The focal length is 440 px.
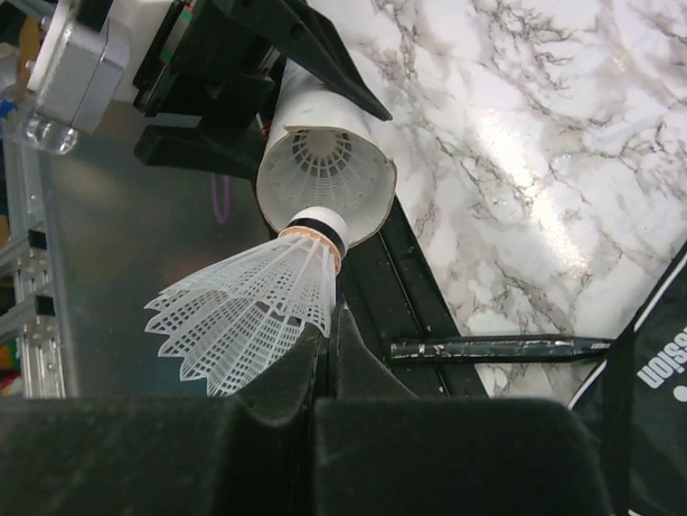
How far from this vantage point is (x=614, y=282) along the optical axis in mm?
377

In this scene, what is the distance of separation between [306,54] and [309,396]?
21.0 cm

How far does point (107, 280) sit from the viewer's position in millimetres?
642

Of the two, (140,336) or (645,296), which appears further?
(140,336)

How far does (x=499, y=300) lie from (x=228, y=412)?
409 mm

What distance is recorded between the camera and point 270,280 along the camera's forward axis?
14.6cm

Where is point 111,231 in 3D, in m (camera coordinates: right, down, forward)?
(-0.345, -0.040, 0.656)

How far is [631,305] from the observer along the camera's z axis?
369 mm

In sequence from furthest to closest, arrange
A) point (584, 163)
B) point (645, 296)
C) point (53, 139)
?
1. point (53, 139)
2. point (584, 163)
3. point (645, 296)

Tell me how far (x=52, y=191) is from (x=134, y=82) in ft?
2.09

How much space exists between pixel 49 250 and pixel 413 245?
595 mm

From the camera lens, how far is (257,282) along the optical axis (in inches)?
5.70

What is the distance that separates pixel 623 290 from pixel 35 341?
77.7cm

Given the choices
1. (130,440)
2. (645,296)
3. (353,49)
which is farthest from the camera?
(353,49)

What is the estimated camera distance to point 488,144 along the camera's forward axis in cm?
44.9

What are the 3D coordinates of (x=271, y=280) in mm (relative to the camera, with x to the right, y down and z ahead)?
(-24, 7, 146)

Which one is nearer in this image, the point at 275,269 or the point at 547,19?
the point at 275,269

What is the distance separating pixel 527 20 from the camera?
0.46 metres

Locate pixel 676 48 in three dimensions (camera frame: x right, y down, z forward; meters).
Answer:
(0.307, -0.193, 0.394)

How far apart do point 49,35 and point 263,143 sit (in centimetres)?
14.9

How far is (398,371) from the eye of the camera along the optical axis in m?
0.44

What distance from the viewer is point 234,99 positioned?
10.91 inches

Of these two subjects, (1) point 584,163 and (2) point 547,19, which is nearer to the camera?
(1) point 584,163
